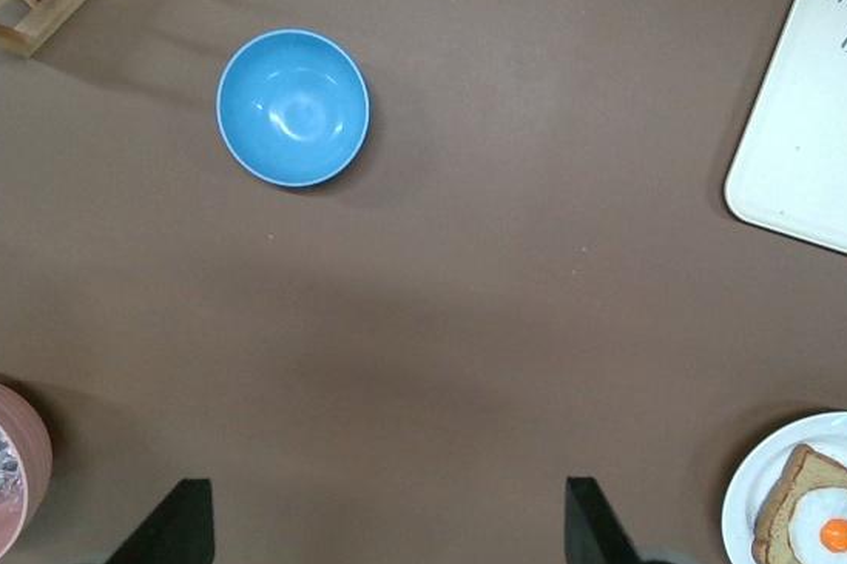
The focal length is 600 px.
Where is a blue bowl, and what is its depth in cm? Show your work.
Pixel: (292, 104)
Opposite edges: (292, 30), (292, 185)
Size in pixels = 185 − 30 = 155 px
Actual size ≈ 13.5 cm
Depth = focal length × actual size ÷ size in pixels = 600 × 13.5 ÷ 155 = 52.3 cm
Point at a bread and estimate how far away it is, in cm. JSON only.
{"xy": [810, 472], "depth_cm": 57.4}
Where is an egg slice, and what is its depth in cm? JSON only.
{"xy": [833, 527], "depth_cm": 58.0}
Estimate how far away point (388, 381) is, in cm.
60.9
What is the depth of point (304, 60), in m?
0.54
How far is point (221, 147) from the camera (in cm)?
57.3
